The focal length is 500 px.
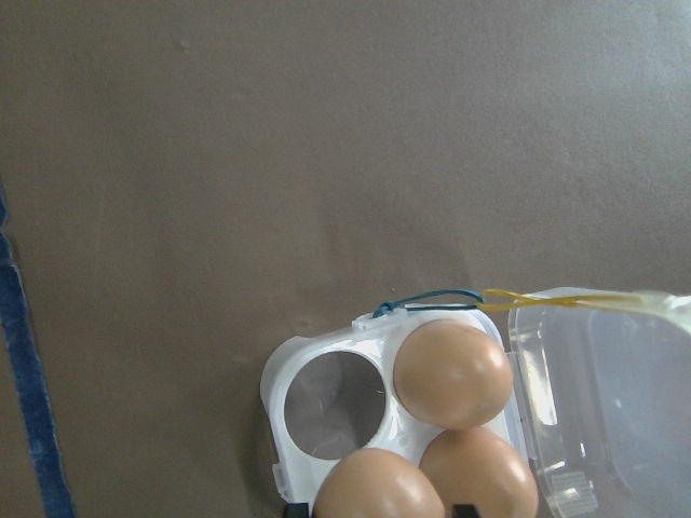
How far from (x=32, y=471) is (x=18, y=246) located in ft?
0.280

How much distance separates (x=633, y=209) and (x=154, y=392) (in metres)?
0.271

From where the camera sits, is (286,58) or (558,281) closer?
(286,58)

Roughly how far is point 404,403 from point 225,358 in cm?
7.7

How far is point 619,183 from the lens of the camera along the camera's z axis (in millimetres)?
286

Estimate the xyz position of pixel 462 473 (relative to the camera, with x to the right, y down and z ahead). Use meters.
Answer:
(0.046, 0.083, 0.197)

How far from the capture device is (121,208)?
0.201 metres

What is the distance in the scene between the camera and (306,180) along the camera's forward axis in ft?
0.742

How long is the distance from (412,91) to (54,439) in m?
0.216

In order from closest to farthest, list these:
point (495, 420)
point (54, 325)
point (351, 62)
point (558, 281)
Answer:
point (54, 325), point (495, 420), point (351, 62), point (558, 281)

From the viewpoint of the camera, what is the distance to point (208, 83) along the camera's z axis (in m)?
0.213

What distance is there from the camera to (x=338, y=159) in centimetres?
23.1

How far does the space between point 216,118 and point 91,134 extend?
0.162 ft

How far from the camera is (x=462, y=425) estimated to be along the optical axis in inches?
7.74

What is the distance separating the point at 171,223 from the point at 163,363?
2.25 inches

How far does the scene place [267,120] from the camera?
22.1cm

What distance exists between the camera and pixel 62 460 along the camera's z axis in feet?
0.631

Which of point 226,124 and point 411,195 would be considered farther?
point 411,195

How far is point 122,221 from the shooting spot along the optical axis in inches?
7.92

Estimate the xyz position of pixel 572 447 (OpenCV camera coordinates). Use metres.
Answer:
(0.098, 0.080, 0.217)

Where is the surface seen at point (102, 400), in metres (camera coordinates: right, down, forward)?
(-0.096, 0.055, 0.197)

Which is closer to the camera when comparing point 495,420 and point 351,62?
point 495,420

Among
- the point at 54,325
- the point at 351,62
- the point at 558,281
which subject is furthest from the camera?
the point at 558,281
